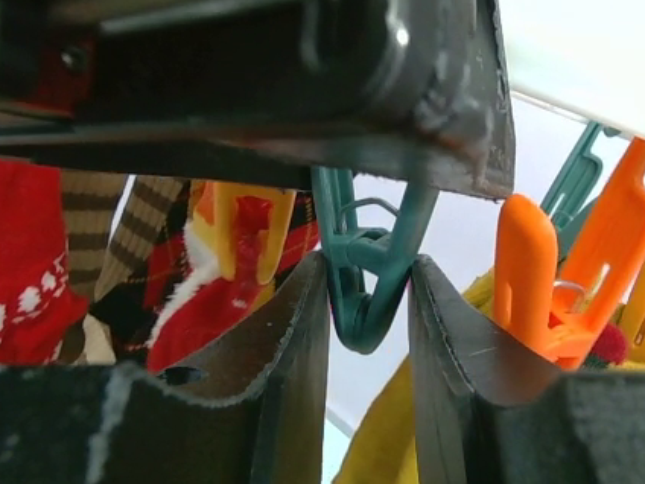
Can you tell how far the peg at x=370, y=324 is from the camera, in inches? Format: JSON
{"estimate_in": 5.4}
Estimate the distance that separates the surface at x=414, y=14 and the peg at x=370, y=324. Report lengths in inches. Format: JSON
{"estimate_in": 3.7}
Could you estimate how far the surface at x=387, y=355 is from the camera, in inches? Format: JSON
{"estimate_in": 26.8}
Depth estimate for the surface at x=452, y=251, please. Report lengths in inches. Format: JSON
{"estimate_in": 24.6}
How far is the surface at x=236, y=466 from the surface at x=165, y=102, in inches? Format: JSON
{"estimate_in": 1.4}
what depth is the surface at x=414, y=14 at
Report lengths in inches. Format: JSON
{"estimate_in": 2.0}
